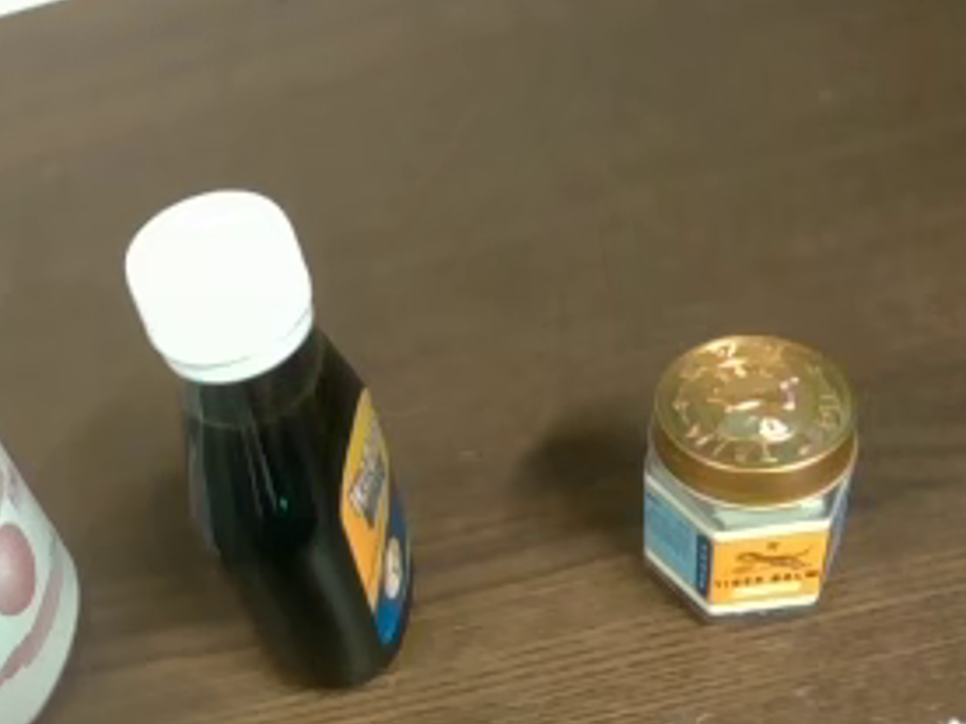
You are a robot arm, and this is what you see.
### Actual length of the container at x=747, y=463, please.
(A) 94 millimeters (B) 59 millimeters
B

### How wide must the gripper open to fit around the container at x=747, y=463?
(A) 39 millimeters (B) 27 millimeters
A

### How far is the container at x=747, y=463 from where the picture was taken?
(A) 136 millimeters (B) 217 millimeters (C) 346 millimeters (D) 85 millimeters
B

